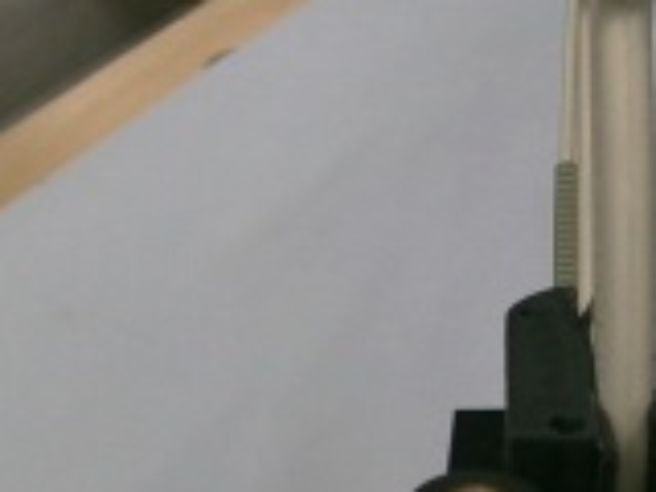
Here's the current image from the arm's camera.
Input: The spot at pixel column 518, row 84 and the spot at pixel column 293, row 272: which one is nearer to the camera?
Output: The spot at pixel column 293, row 272.
Input: between the spot at pixel column 182, row 485 and the spot at pixel column 157, row 170 which is further from camera
Output: The spot at pixel column 157, row 170.
Input: Looking at this photo, would you say the spot at pixel column 342, row 186 is nearer to the camera than the spot at pixel column 321, row 428? (yes/no)
Output: No.
Input: Where along the depth axis is the spot at pixel column 412, row 481, counting from the camera?
Output: About 322 mm.
